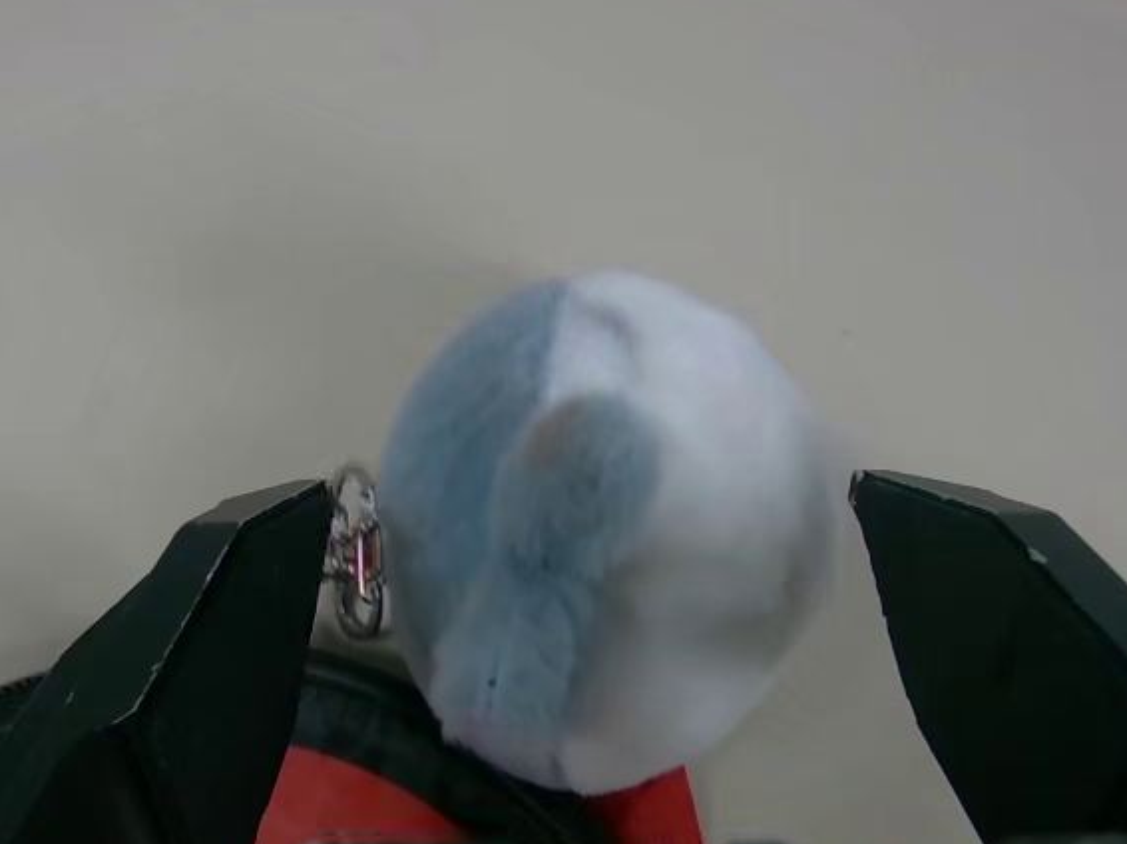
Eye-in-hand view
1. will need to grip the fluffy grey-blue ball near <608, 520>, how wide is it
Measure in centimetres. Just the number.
6.1
